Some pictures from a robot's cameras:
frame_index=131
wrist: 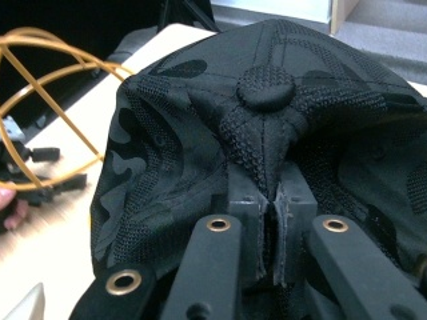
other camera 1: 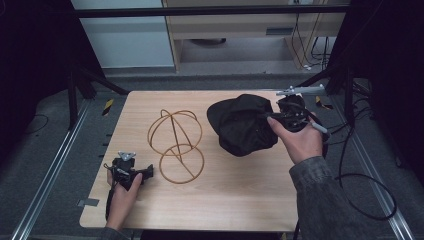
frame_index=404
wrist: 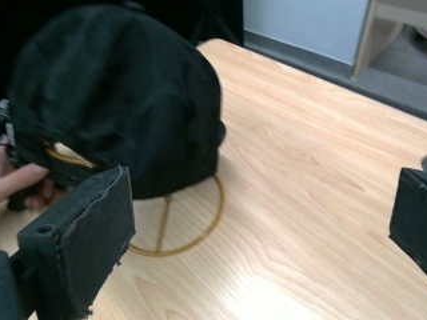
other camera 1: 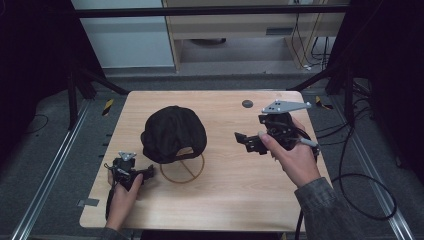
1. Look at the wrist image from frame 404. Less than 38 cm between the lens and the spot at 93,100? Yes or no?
yes
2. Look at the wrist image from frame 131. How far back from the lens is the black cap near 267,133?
8.7 cm
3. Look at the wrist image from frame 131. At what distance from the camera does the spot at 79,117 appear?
58.6 cm
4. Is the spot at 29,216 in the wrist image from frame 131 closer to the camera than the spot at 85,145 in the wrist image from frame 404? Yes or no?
no
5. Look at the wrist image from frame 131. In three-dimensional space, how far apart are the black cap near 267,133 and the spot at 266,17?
176.7 cm
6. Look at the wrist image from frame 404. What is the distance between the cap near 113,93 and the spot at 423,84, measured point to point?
164.0 cm
